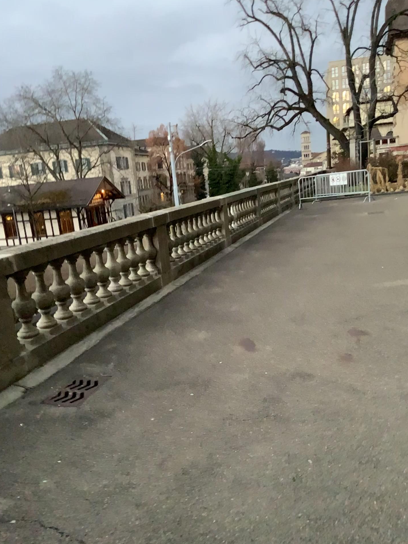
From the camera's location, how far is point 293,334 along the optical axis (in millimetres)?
4171

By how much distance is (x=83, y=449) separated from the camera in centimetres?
274

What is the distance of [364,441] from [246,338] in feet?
5.90

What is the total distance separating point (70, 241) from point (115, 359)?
142 cm

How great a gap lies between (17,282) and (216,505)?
2.67 meters

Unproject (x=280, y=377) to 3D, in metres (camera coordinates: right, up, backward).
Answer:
(0.57, -0.77, -3.36)

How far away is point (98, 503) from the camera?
2.21 meters

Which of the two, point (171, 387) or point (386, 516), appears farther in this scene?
point (171, 387)

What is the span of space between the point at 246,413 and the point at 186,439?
1.43 feet

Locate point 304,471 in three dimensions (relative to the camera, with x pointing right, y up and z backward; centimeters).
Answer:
(50, -99, -227)

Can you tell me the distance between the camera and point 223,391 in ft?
10.6

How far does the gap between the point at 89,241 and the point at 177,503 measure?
337 centimetres

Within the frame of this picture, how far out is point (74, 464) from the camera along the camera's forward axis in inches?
102

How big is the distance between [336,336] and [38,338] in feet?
8.93

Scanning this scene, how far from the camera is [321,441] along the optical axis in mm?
2497

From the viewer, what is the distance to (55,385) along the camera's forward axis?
149 inches

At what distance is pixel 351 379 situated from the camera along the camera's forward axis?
3.17 m

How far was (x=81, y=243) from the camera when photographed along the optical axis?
4887 mm

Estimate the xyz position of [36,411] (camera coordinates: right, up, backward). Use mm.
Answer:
(-1237, -1026, -3355)
